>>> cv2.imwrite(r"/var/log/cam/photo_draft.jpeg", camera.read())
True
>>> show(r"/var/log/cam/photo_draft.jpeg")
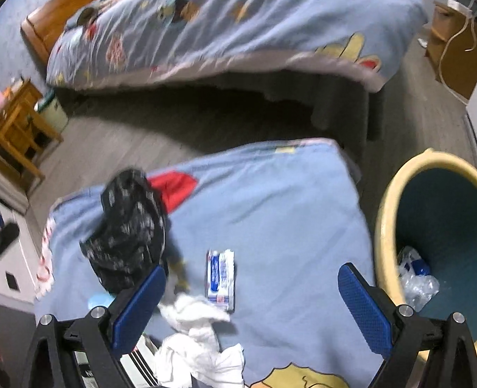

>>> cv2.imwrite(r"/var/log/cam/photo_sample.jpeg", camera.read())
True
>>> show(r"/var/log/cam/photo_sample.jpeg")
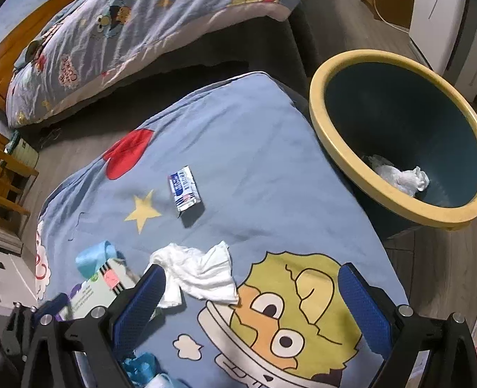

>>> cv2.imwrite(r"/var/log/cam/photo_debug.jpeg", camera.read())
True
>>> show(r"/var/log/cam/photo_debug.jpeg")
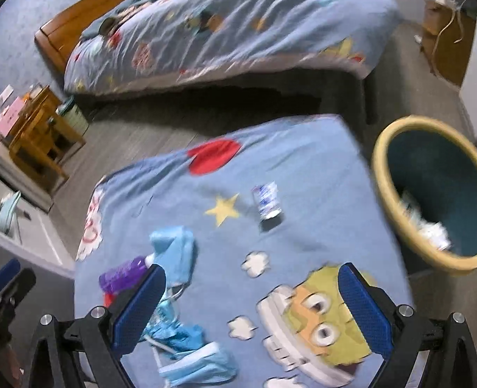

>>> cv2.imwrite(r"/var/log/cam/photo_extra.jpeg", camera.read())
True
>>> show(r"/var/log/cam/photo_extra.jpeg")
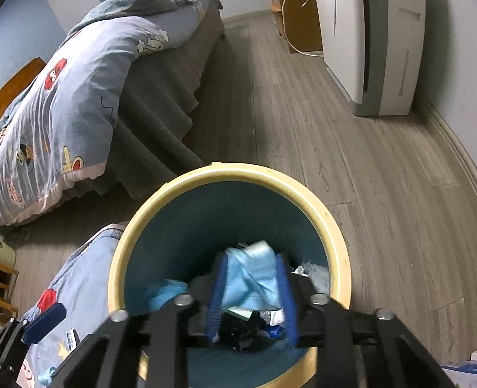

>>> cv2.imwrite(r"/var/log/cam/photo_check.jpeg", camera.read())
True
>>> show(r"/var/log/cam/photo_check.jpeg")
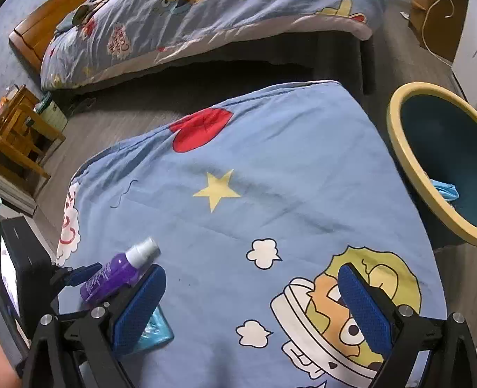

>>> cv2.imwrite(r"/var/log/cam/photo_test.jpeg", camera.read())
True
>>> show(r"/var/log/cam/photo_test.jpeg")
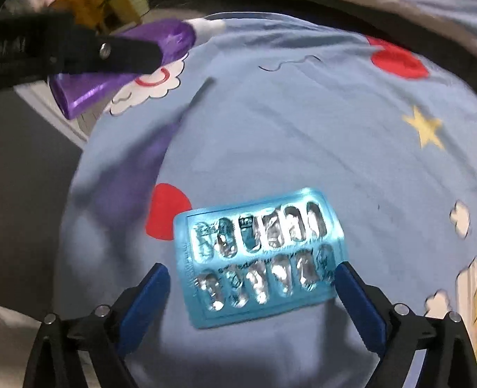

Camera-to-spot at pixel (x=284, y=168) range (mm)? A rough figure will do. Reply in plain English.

From the lens, the spot at pixel (x=284, y=168) is about 139 mm away.

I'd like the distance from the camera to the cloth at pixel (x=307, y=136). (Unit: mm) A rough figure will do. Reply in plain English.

Measured from the camera, the cloth at pixel (x=307, y=136) is 147 mm away.

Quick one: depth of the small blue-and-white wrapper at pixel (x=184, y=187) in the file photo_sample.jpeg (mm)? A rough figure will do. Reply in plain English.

The distance between the lens and the small blue-and-white wrapper at pixel (x=184, y=187) in the file photo_sample.jpeg is 215 mm.

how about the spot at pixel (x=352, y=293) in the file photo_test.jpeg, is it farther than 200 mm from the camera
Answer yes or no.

no

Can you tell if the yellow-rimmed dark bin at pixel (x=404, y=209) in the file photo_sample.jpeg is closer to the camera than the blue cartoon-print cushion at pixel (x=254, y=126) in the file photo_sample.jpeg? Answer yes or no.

yes

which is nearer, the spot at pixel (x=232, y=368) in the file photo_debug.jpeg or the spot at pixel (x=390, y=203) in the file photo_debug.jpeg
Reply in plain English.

Looking at the spot at pixel (x=232, y=368) in the file photo_debug.jpeg and the spot at pixel (x=390, y=203) in the file photo_debug.jpeg, what sits nearer the lens is the spot at pixel (x=232, y=368) in the file photo_debug.jpeg.

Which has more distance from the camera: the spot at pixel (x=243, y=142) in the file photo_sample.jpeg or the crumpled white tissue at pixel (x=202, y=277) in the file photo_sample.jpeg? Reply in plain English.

Given the crumpled white tissue at pixel (x=202, y=277) in the file photo_sample.jpeg and the spot at pixel (x=243, y=142) in the file photo_sample.jpeg, the farther one from the lens is the spot at pixel (x=243, y=142) in the file photo_sample.jpeg.

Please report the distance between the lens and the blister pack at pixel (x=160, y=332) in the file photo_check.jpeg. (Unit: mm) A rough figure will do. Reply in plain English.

From the lens, the blister pack at pixel (x=160, y=332) in the file photo_check.jpeg is about 178 mm away.

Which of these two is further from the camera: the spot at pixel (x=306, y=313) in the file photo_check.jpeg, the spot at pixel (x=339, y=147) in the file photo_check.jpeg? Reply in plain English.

Comparing the spot at pixel (x=306, y=313) in the file photo_check.jpeg with the spot at pixel (x=339, y=147) in the file photo_check.jpeg, the object at greater depth is the spot at pixel (x=339, y=147) in the file photo_check.jpeg.

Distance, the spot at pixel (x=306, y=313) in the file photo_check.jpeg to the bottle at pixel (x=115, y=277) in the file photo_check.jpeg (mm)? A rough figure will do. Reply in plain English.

The segment joining the spot at pixel (x=306, y=313) in the file photo_check.jpeg and the bottle at pixel (x=115, y=277) in the file photo_check.jpeg has a length of 204 mm.

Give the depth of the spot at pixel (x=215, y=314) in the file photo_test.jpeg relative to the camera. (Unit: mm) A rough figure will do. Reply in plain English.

The spot at pixel (x=215, y=314) in the file photo_test.jpeg is at a depth of 105 mm.

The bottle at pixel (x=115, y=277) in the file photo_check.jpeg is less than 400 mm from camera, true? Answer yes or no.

yes

